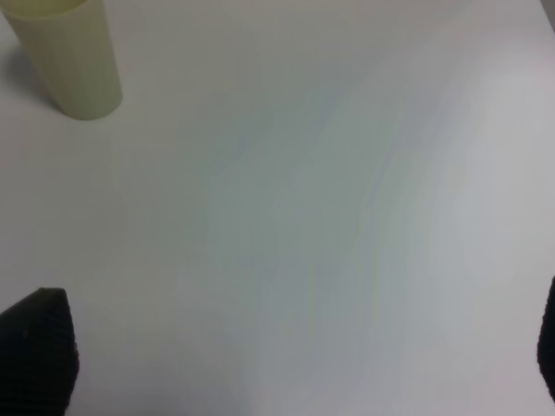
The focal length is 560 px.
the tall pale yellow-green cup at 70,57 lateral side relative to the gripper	left
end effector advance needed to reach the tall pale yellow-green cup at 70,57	32 centimeters
